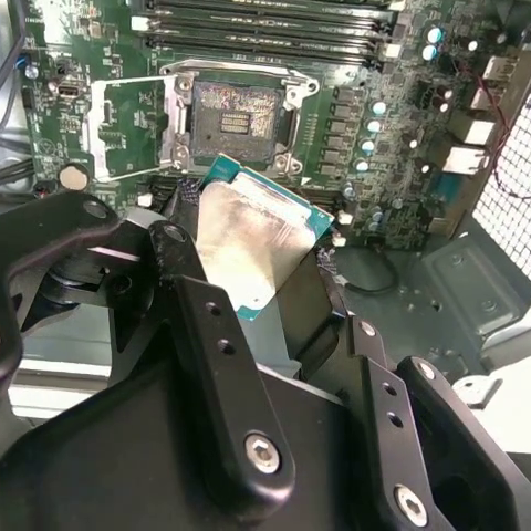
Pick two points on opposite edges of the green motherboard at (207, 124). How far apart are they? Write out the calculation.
True size: about 28.4 cm
Opposite edges: (29, 124), (446, 124)
Apparent size = 446 - 29 = 417 px
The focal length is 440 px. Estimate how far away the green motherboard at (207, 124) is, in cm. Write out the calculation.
Depth = focal length * true size / apparent size = 440 * 28.4 / 417 = 30.0 cm
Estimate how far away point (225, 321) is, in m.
0.085
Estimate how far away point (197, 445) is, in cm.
6.6
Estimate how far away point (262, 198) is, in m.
0.139
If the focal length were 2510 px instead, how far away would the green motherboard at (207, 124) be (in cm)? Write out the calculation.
Depth = focal length * true size / apparent size = 2510 * 28.4 / 417 = 170.9 cm
